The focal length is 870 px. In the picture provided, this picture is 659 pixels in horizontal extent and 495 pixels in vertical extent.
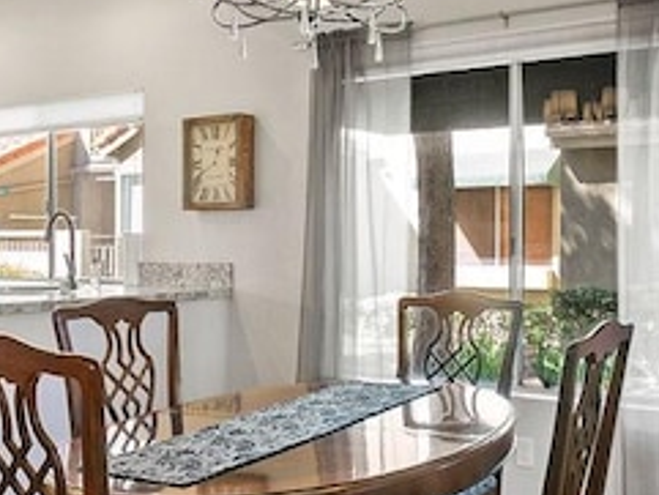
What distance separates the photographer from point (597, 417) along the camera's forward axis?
73.1 inches

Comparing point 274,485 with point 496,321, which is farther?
point 496,321

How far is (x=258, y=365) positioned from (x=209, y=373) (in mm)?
235

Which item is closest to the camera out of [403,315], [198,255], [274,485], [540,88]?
[274,485]

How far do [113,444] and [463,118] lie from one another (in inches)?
89.0

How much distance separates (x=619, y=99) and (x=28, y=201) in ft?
12.2

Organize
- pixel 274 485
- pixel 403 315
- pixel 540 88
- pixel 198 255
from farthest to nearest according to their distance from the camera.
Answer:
pixel 198 255
pixel 540 88
pixel 403 315
pixel 274 485

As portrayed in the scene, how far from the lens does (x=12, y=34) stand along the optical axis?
5315 mm

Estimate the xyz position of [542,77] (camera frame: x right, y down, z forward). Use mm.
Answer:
(882, -700, 3556)

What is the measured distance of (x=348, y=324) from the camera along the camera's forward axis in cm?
378

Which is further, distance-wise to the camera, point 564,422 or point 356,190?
point 356,190

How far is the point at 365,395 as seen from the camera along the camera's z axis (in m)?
2.46

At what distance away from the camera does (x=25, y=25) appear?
5244 millimetres

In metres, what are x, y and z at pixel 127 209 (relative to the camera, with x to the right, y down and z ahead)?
(-1.12, -0.21, 4.89)

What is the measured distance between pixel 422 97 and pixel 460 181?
415 mm

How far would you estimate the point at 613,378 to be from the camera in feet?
6.19

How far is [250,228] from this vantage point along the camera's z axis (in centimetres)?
425

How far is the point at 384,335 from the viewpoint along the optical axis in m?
3.74

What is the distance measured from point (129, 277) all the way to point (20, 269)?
1.08 meters

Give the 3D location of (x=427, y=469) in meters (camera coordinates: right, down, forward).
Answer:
(0.20, 0.43, 1.71)

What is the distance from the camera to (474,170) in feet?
12.2

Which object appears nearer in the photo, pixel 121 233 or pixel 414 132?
pixel 414 132

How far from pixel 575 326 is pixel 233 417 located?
5.80 feet
